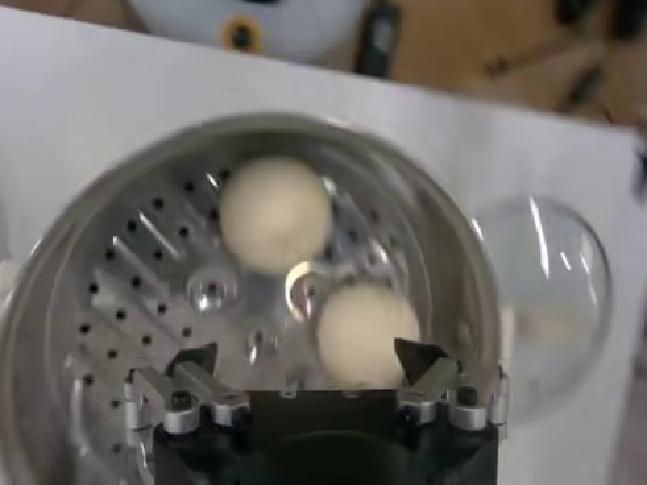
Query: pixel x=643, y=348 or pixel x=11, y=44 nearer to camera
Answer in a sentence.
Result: In this photo, of pixel x=643, y=348 and pixel x=11, y=44, the one closer to the camera is pixel x=11, y=44.
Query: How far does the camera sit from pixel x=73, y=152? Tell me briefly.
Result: Pixel x=73, y=152 lies at roughly 38.3 centimetres from the camera.
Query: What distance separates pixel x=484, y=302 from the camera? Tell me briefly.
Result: From the lens, pixel x=484, y=302 is about 29.2 centimetres away.
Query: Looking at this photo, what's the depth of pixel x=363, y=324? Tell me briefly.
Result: The camera sees pixel x=363, y=324 at a depth of 29.1 centimetres.
